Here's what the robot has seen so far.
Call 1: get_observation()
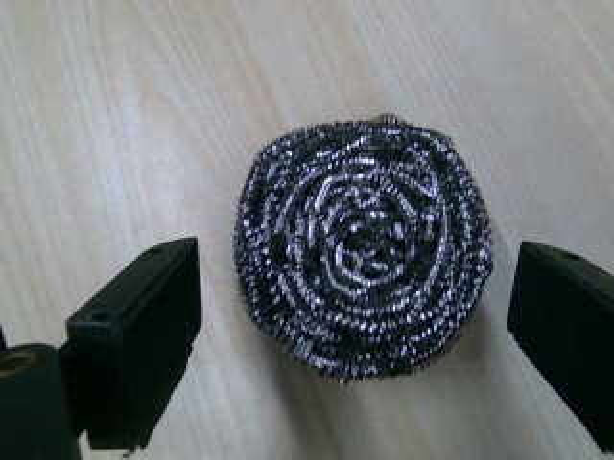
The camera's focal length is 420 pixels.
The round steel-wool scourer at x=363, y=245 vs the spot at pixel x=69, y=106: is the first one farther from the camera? no
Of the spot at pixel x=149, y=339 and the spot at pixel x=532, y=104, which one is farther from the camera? the spot at pixel x=532, y=104
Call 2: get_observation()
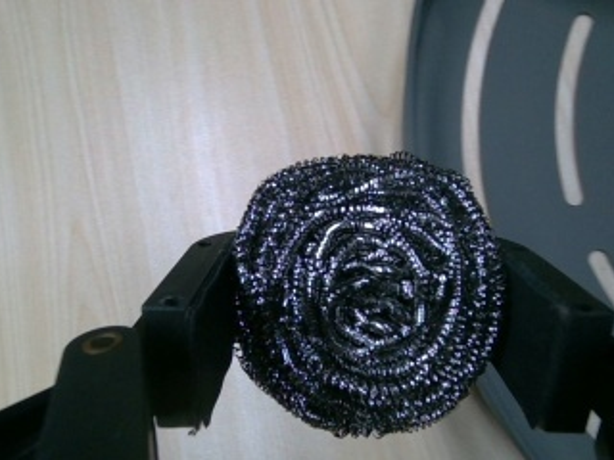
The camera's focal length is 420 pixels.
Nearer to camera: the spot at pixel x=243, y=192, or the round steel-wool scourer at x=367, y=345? the round steel-wool scourer at x=367, y=345
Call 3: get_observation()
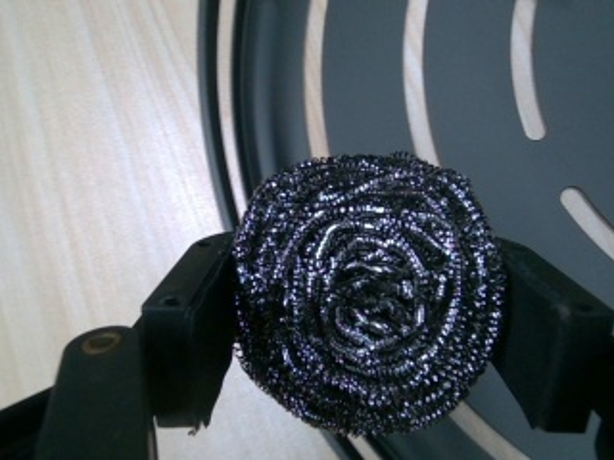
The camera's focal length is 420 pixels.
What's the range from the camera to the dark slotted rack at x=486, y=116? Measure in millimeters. 157 millimetres
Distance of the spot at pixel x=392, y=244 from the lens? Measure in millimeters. 73 millimetres
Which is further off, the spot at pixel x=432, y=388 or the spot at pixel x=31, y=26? the spot at pixel x=31, y=26
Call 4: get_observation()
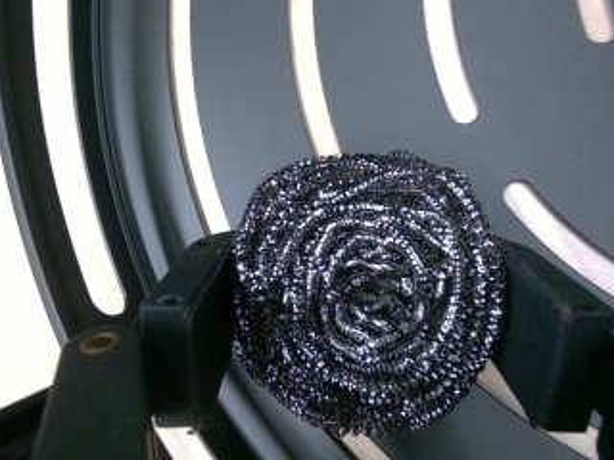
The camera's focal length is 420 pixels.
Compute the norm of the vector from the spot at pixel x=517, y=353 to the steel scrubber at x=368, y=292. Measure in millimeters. 31 millimetres
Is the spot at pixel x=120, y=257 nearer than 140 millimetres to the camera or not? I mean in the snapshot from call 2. no
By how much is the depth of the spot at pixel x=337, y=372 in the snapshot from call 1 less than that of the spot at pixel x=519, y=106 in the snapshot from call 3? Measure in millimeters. 65 millimetres
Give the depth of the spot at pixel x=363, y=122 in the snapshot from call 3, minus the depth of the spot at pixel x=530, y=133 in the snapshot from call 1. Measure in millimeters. 44 millimetres
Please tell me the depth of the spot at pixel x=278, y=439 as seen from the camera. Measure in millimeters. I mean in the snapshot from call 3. 162 millimetres
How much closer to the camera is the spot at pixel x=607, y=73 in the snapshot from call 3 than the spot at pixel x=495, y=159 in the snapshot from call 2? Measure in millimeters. 36 millimetres
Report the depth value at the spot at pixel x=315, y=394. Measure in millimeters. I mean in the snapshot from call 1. 120 millimetres
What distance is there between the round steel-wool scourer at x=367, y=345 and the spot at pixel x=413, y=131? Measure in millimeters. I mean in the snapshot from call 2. 142 millimetres
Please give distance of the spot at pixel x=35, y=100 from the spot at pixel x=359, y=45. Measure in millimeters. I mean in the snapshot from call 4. 114 millimetres
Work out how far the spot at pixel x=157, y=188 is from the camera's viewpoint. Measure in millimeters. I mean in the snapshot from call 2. 212 millimetres
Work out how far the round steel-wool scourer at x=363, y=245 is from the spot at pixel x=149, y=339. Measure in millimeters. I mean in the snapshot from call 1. 44 millimetres
